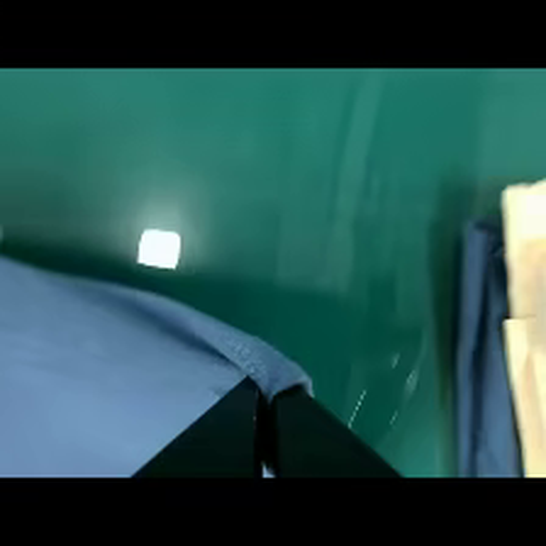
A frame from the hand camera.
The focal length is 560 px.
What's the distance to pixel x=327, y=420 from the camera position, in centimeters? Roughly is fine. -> 13 centimeters
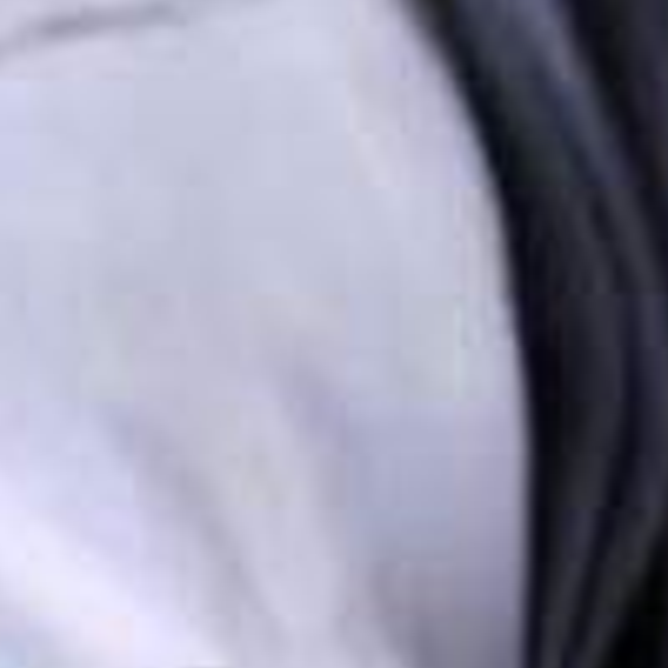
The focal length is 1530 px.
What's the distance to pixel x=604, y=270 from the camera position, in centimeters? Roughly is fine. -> 14 centimeters
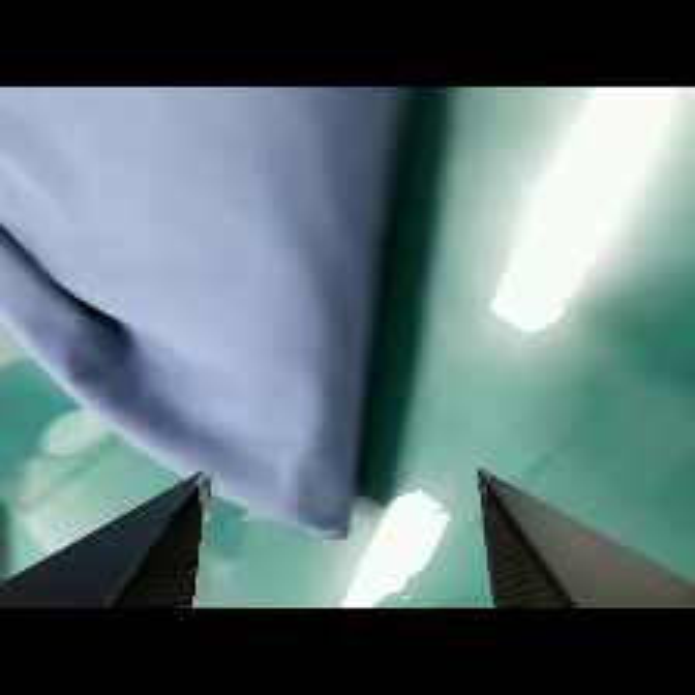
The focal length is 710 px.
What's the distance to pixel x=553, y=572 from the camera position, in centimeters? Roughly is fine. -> 12 centimeters
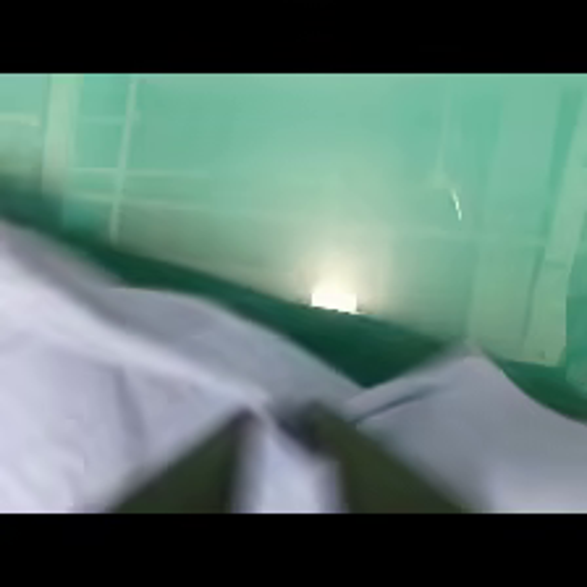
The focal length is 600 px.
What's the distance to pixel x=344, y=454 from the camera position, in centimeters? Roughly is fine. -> 13 centimeters
